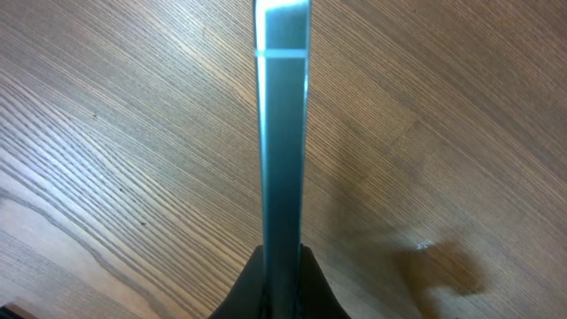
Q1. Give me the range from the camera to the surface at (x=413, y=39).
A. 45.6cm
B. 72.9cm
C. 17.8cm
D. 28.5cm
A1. D

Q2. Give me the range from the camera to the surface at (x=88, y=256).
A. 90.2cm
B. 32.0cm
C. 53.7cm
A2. B

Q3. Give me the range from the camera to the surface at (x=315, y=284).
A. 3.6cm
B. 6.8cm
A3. B

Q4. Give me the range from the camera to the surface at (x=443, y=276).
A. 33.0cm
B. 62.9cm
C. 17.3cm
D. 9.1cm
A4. A

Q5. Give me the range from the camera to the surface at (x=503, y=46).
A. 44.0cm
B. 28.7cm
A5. B

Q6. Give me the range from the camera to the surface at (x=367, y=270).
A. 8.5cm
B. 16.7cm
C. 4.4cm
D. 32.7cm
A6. D

